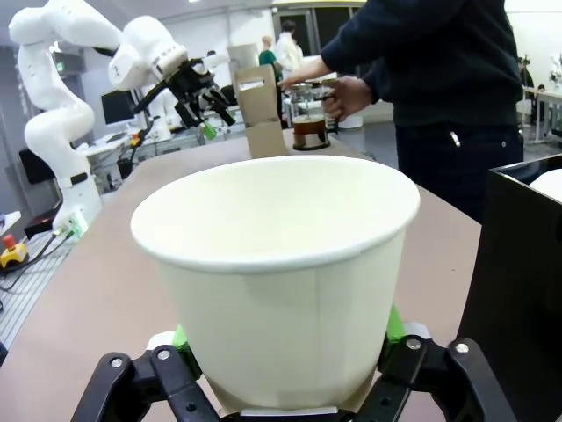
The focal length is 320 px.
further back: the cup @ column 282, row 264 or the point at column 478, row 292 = point at column 478, row 292
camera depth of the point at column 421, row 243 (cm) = 35.1
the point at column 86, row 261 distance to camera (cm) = 42.9
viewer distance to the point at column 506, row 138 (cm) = 47.2
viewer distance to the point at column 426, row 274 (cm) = 30.0
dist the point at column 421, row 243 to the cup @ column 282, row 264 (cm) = 33.0
